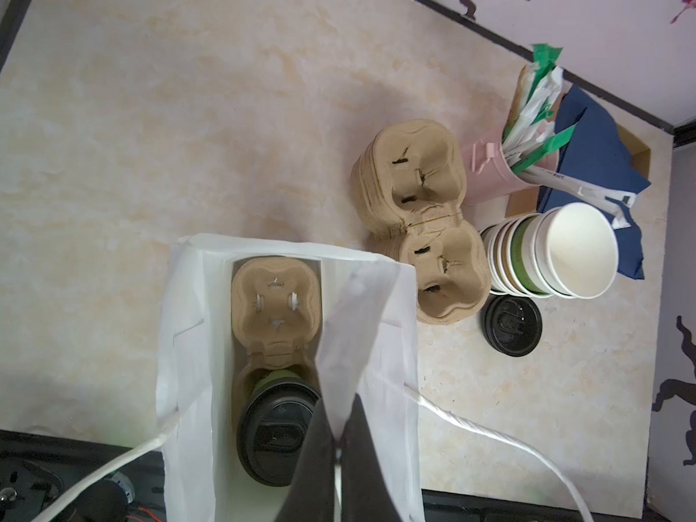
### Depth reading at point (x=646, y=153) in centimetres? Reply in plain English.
Point (x=646, y=153) is at a depth of 55.1 centimetres.

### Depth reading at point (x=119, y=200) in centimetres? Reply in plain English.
The camera sees point (x=119, y=200) at a depth of 34.8 centimetres.

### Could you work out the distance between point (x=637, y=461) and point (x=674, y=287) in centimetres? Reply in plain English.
Measured point to point, point (x=637, y=461) and point (x=674, y=287) are 34.9 centimetres apart.

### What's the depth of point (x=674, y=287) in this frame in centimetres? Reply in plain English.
The distance from the camera to point (x=674, y=287) is 66.5 centimetres.

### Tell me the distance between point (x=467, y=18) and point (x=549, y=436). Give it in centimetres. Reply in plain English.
A straight line from point (x=467, y=18) to point (x=549, y=436) would be 70.6 centimetres long.

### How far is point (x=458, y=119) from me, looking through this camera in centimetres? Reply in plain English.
Looking through the camera, point (x=458, y=119) is about 49.8 centimetres away.

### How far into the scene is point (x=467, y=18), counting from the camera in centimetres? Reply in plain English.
The distance from the camera to point (x=467, y=18) is 53.9 centimetres.

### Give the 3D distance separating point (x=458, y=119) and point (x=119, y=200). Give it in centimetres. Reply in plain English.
The distance of point (x=458, y=119) from point (x=119, y=200) is about 51.9 centimetres.

